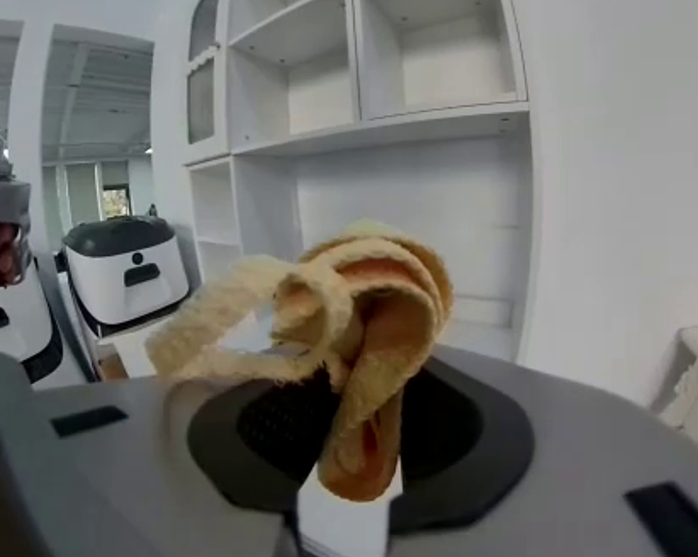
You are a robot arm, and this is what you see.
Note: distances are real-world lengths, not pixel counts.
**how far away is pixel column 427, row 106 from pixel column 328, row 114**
About 435 millimeters, straight-line.

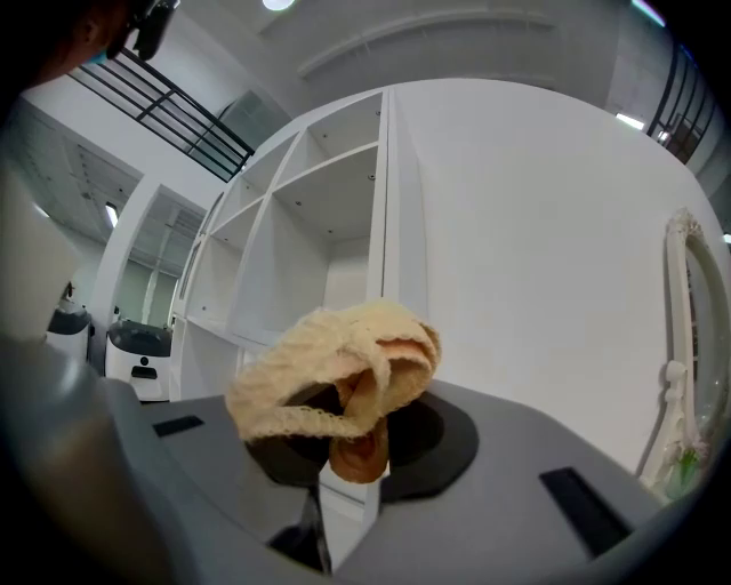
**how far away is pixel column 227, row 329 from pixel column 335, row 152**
About 606 millimeters, straight-line.

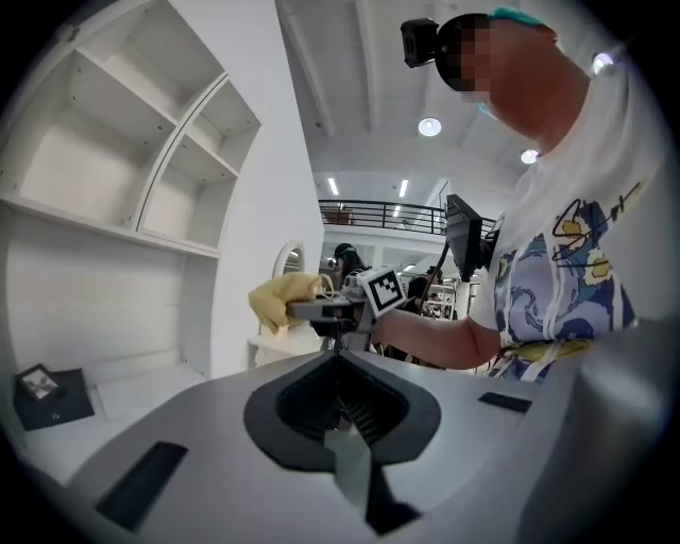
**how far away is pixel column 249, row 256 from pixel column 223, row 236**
About 501 millimeters, straight-line.

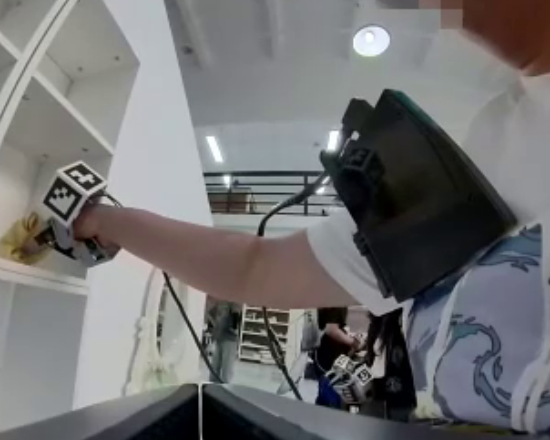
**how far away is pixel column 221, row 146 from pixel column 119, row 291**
About 4821 millimeters, straight-line.

